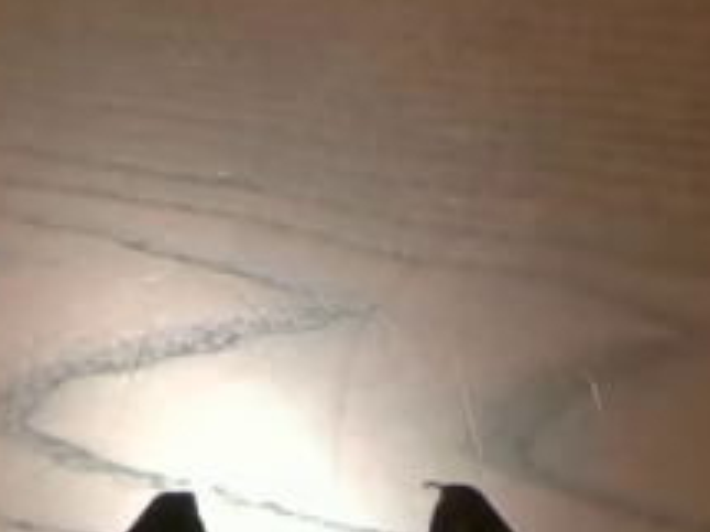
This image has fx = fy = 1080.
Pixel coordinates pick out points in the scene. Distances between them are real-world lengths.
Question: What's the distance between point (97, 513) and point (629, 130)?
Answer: About 180 millimeters.

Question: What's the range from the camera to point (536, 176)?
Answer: Depth: 272 millimeters.

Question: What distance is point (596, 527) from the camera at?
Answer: Close to 291 millimeters.

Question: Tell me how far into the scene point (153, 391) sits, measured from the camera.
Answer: Estimated at 297 millimeters.

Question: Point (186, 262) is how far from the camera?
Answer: Depth: 288 millimeters.

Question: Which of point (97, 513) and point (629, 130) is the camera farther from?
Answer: I'd go with point (97, 513).

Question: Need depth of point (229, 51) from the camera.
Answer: I'd estimate 274 millimeters.

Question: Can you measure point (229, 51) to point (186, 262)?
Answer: approx 58 millimeters

